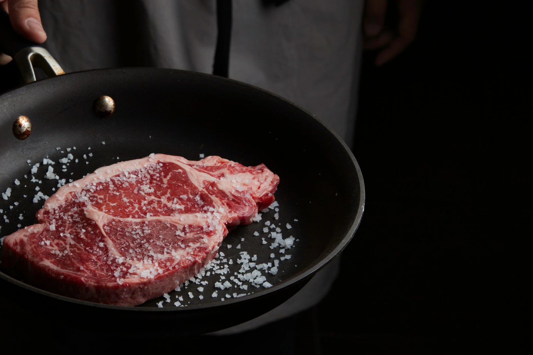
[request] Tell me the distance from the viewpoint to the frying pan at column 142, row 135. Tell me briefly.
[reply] Its depth is about 65.7 centimetres.
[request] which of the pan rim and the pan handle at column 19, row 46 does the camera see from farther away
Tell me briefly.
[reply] I think the pan handle.
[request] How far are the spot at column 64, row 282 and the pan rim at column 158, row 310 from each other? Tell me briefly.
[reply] 8.0 centimetres
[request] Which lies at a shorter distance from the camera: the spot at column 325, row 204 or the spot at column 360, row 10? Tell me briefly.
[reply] Should be the spot at column 325, row 204.
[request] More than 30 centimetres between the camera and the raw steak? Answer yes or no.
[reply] yes
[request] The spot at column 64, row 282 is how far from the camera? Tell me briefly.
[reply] Around 52.8 centimetres.
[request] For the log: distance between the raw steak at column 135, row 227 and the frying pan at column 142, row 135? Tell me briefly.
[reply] Approximately 11.2 centimetres.
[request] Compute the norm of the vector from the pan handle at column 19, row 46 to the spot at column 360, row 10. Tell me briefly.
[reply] 31.8 centimetres
